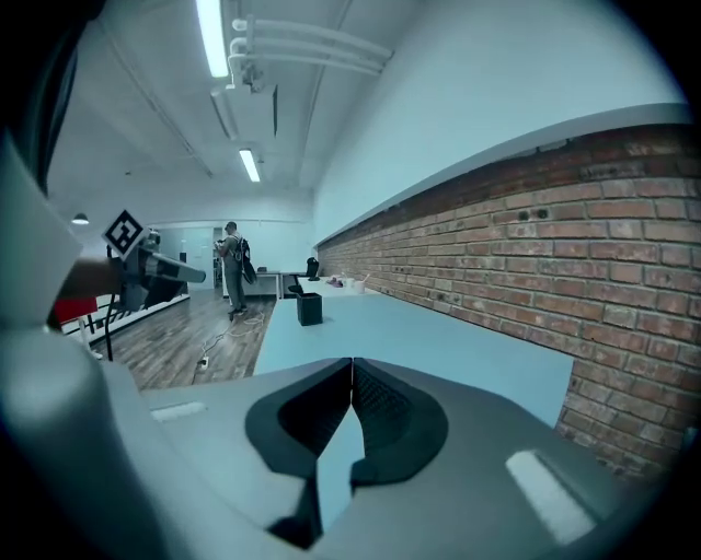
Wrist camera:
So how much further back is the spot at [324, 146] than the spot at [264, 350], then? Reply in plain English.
That's about 190.0 centimeters.
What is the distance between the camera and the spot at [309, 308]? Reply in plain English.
63.2 centimeters from the camera.
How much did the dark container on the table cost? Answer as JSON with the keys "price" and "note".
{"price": null, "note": "The photo can't tell me what the container cost."}
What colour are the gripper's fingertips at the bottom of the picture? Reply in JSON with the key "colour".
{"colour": "black"}
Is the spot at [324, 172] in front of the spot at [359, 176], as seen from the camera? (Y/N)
N.
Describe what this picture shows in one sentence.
A gripper with dark fingertips is held over a long light-coloured table beside a brick wall, with a dark container on the table and a person standing further back in the room.
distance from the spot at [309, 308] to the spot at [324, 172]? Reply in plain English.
Roughly 304.1 centimeters.
